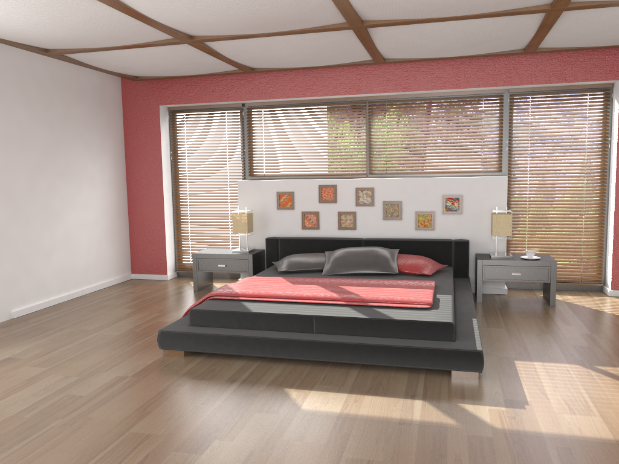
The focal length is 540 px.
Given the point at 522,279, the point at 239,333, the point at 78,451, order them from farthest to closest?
the point at 522,279 → the point at 239,333 → the point at 78,451

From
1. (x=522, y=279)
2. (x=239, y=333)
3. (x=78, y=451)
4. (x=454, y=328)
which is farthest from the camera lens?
(x=522, y=279)

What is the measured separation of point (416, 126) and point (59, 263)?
3997 millimetres

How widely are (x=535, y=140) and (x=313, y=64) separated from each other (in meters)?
2.40

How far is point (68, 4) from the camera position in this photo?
3415 millimetres

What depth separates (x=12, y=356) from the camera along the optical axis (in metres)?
3.84

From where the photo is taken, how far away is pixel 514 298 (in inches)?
209

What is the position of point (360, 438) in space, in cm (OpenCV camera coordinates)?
(24, 99, 256)

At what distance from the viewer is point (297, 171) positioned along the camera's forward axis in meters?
6.19

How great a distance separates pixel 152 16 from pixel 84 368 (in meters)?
2.44

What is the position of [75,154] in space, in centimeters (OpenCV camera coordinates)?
(-248, -82, 568)

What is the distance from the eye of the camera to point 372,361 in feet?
11.1

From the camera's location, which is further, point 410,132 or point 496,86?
point 410,132

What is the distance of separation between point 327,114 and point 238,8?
106 inches

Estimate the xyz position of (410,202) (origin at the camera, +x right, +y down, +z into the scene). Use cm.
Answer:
(106, -31, 564)

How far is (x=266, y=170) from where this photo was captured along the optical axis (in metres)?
6.36

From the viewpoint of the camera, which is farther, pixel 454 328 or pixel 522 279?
pixel 522 279

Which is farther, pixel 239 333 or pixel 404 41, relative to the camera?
pixel 404 41

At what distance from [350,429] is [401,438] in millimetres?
257

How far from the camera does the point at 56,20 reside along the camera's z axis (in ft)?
12.0

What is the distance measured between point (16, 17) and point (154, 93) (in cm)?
279

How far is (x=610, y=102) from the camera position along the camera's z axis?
17.4 ft

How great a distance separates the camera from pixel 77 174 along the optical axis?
18.7 feet
